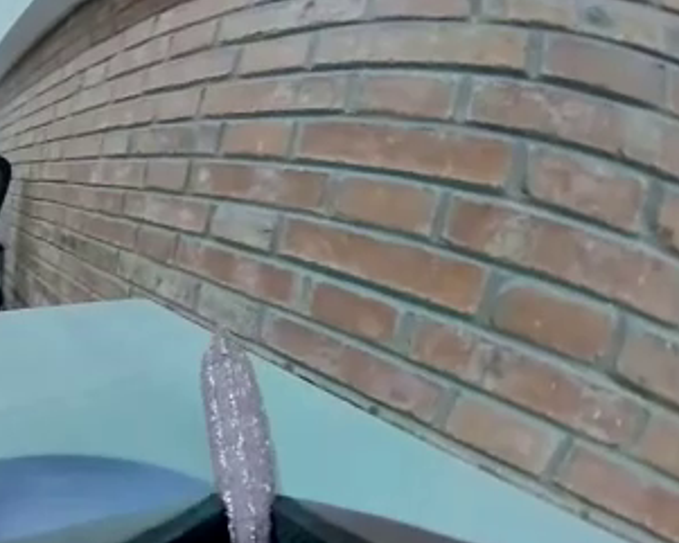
Question: How far back from the spot at (x=240, y=442) is the spot at (x=249, y=206) along the optical axis (inches)?
Answer: around 13.4 in

Question: What's the z-distance of the spot at (x=519, y=345) from the camera (inches)?
Answer: around 12.0 in

Question: How far into the scene is the spot at (x=258, y=165), counting from the camera (inches)?
Answer: around 16.9 in

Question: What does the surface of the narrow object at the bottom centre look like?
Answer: It looks rough and greyish, with lots of small shiny flecks.

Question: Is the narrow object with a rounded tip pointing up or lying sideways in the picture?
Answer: Pointing up

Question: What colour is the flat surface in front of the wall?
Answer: The flat surface is a pale blue-green.

